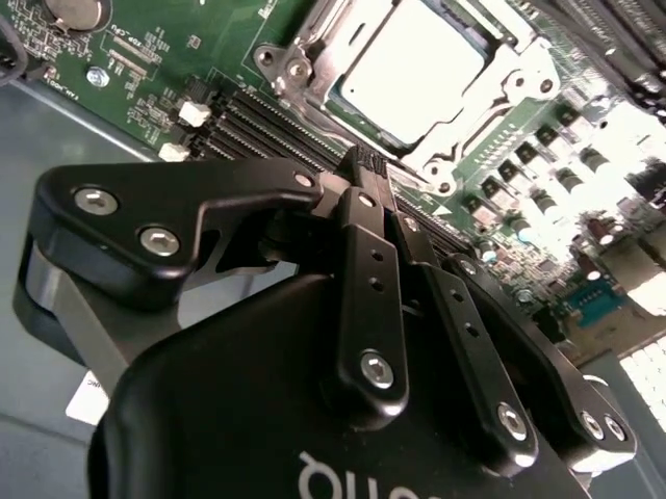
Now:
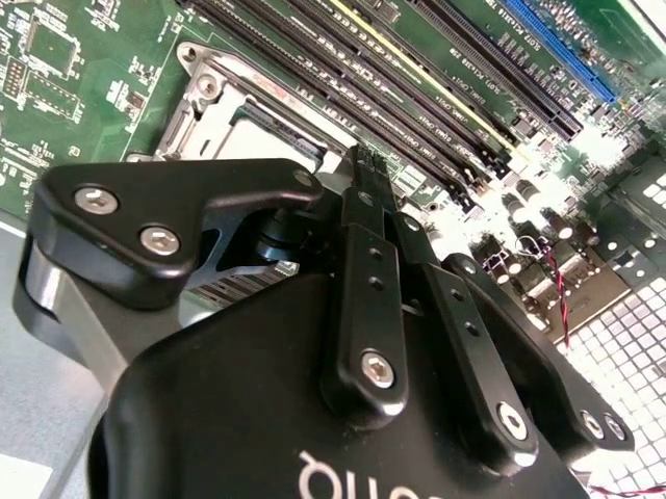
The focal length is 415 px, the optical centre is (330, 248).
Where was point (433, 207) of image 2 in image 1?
[603, 125]
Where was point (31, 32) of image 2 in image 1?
out of view
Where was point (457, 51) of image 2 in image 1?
out of view
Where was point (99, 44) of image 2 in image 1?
out of view
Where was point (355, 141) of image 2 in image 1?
[532, 35]
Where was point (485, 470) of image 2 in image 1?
on the gripper
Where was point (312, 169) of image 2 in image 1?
[479, 68]
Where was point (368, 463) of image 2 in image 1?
on the gripper
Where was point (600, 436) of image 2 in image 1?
on the gripper
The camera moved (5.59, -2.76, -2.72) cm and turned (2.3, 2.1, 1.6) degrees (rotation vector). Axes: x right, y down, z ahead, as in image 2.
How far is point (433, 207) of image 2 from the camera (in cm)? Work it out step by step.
Match in image 1: (603, 125)
Lens distortion: small
With the camera's turn undone = (603, 125) rotated by (-2.3, -2.1, -1.6) degrees = (576, 138)
Disparity in x = 576 - 433 = 143 px
Pixels from centre = 576 - 330 = 246 px
Depth = (focal length × move right - pixels from centre × move ahead) / disparity = (415 × 5.59 - 246 × (-2.72)) / 143 = (2319.85 - (-669.12)) / 143 = 2988.97 / 143 = 20.9 cm
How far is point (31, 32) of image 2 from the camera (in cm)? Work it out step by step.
Match in image 1: out of view, so can't triangulate
Depth by eye ≈ 15.9 cm
